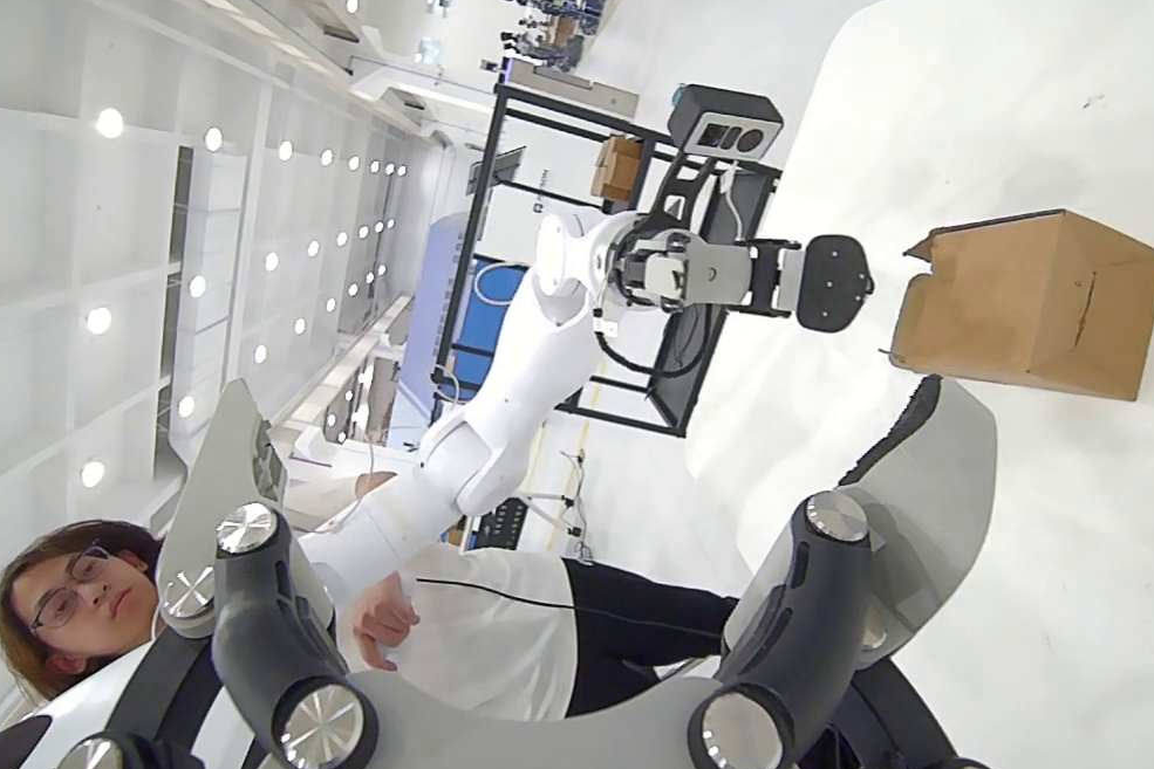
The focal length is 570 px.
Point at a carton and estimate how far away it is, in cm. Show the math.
Position in the image: (1032, 317)
Edges: (1016, 385), (1043, 211)
Size in the image = sqrt((1043 - 1016)^2 + (385 - 211)^2) = 176 px
Actual size: about 9.0 cm
Depth = focal length * actual size / size in the image = 570 * 9.0 / 176 = 29.1 cm
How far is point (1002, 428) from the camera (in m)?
0.352
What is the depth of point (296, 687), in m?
0.065
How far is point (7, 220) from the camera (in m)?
3.028
